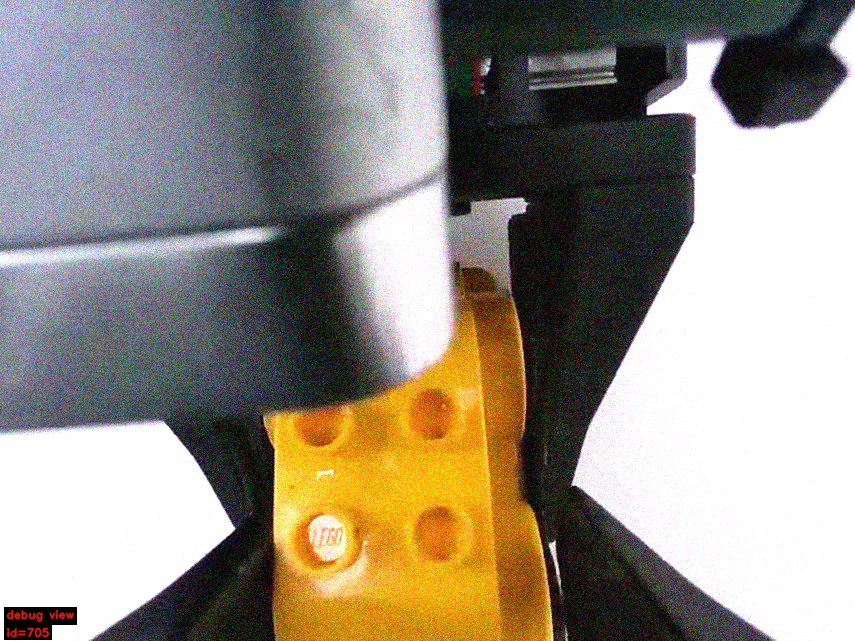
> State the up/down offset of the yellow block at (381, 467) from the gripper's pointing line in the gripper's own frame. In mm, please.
Up: 14 millimeters
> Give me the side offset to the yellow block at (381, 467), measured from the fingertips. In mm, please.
Left: 8 millimeters
